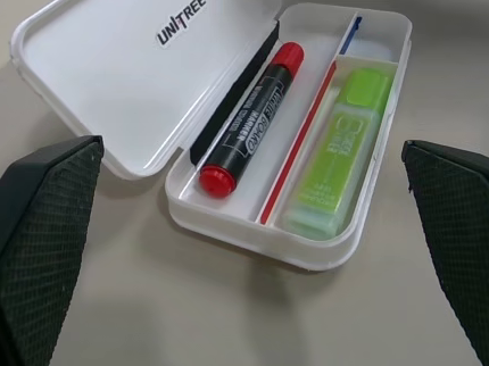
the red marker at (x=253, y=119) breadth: 0.7 in
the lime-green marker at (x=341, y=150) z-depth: 8.2 in
